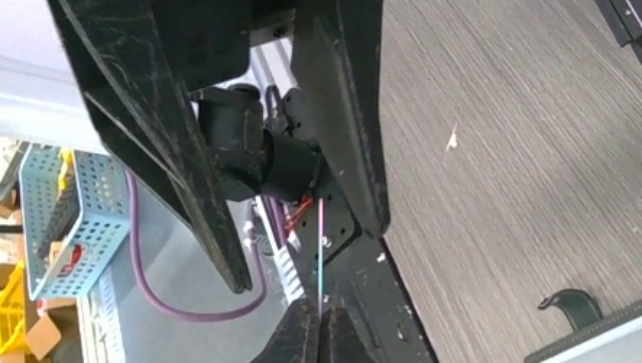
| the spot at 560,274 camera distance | 41.7 cm |
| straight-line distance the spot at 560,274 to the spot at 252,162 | 26.7 cm |
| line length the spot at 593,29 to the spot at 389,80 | 19.4 cm |
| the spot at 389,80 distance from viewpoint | 58.7 cm |
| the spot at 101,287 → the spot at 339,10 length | 88.2 cm |
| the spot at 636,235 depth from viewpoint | 38.5 cm |
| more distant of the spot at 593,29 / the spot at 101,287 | the spot at 101,287 |
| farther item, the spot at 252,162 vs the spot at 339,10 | the spot at 252,162 |
